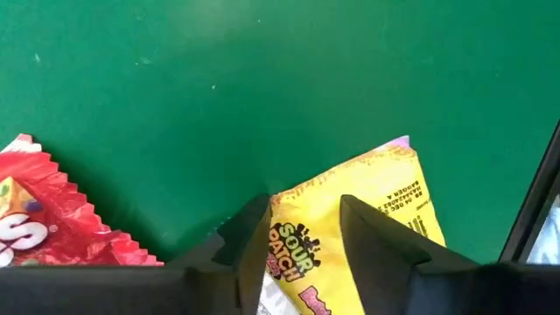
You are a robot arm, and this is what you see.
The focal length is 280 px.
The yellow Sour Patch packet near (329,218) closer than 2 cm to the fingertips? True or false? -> true
